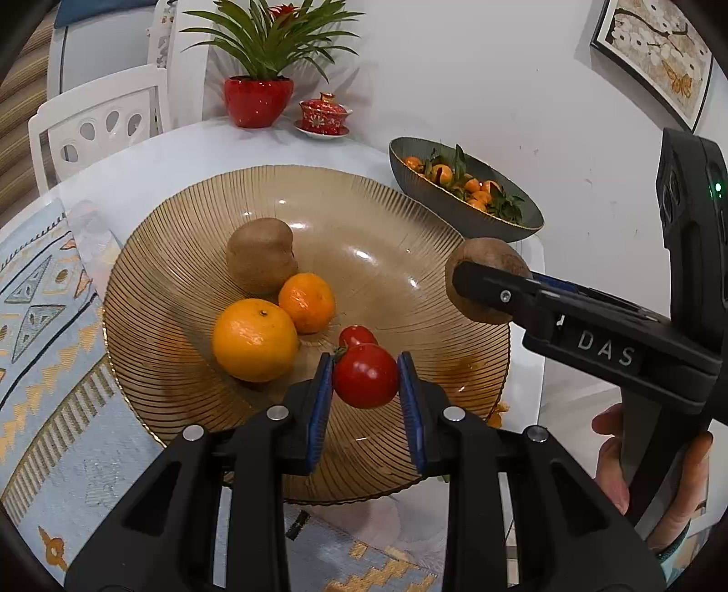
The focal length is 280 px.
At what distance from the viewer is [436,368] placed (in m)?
0.199

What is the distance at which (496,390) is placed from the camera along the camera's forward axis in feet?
0.456

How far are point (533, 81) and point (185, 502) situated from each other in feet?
2.025

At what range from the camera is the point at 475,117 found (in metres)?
0.427

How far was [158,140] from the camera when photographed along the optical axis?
38.8cm

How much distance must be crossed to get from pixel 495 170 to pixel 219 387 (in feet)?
1.797

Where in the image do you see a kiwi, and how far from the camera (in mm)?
(262,262), 198 mm

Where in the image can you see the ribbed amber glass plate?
[364,214]

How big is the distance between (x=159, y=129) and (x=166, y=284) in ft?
1.925

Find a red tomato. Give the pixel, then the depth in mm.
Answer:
(366,376), 104 mm

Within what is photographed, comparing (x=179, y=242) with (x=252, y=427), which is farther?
(x=179, y=242)

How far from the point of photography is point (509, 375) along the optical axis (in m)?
0.241

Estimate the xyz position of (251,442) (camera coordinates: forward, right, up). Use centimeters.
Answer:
(6.1, -2.9, -3.9)

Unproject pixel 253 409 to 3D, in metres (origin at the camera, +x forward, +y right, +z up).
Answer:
(0.156, -0.070, -0.074)

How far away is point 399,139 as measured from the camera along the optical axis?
0.405m

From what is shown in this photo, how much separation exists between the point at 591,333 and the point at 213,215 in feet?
0.841

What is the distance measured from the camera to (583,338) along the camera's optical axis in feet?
0.219

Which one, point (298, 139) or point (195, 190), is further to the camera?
point (298, 139)

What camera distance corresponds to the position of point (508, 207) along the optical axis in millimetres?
379

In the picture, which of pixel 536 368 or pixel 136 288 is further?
pixel 536 368

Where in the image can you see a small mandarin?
(307, 303)
